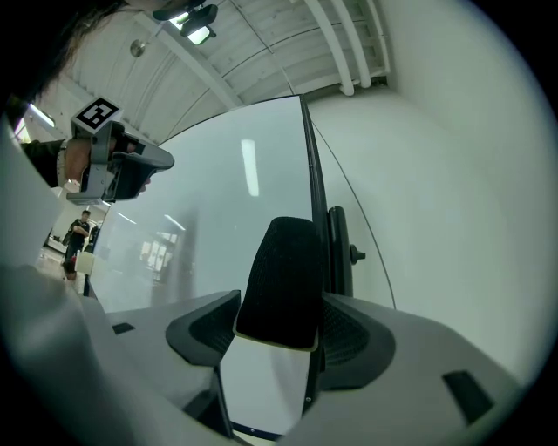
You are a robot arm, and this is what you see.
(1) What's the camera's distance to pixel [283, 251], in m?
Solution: Around 0.114 m
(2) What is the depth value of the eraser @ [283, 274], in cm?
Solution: Around 10.5 cm
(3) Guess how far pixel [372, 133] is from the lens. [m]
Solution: Around 0.583 m
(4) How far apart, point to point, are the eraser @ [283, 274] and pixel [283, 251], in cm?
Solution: Around 2.0 cm
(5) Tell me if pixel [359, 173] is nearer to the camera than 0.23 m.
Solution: No
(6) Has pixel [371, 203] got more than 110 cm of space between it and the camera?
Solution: No
